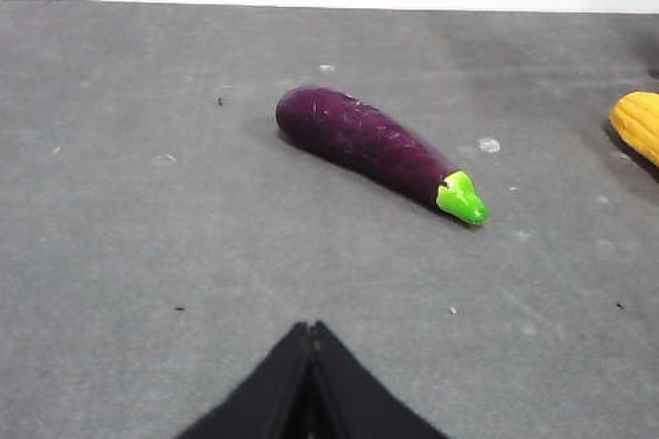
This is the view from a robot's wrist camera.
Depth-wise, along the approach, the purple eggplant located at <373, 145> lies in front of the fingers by 28 centimeters.
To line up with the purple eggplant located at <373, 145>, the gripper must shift right.
